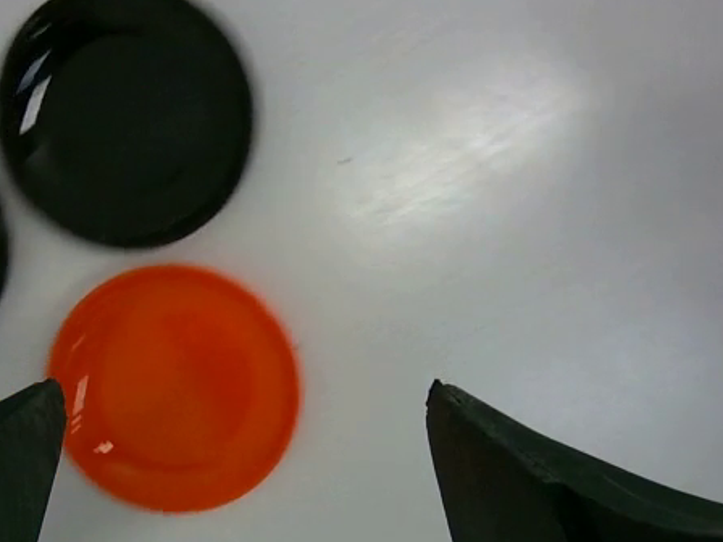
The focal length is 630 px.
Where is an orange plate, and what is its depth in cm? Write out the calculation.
Pixel: (175, 366)
Edge pixels: (149, 268), (205, 508)
Span in pixels = sqrt((205 - 149)^2 + (508 - 268)^2) = 246 px
True span: about 15.0 cm
Distance from the camera = focal length * true span / span in pixels = 630 * 15.0 / 246 = 38.4 cm
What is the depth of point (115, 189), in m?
0.366
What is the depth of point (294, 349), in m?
0.387
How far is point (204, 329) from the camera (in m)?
0.383
